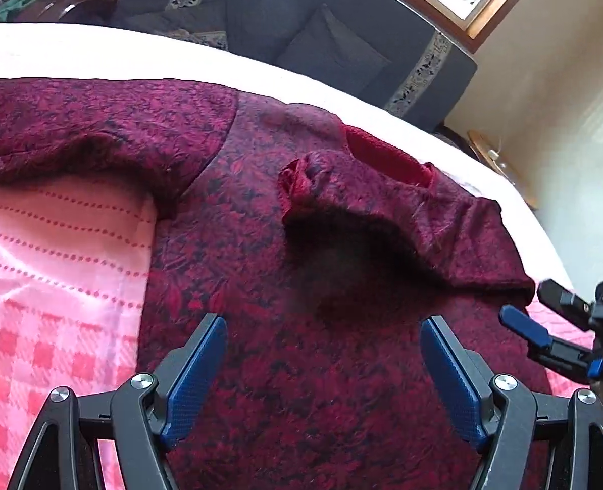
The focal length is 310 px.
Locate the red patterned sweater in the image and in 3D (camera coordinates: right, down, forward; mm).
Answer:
[321, 423], at (10, 98, 151)

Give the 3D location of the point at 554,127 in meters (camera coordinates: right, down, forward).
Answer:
(1.377, -0.635, 1.196)

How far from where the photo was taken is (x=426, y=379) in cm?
19.5

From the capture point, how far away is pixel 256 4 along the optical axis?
860mm

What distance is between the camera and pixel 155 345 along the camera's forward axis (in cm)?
14.1

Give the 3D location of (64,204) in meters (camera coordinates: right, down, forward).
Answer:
(-0.158, -0.024, 0.161)

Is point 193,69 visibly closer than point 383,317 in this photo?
No

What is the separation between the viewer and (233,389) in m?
0.145

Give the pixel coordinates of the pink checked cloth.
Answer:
(18, 297)

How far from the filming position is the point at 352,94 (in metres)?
1.074

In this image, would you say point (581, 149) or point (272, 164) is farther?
point (581, 149)

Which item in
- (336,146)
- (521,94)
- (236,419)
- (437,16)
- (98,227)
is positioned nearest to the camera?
(236,419)

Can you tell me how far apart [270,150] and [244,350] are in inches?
7.09

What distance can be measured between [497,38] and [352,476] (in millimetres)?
1716

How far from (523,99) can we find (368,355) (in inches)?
72.04

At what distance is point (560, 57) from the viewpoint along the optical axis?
1021mm

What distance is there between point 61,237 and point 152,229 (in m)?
0.064

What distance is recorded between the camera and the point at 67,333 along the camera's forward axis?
0.126m

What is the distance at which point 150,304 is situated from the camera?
153 millimetres
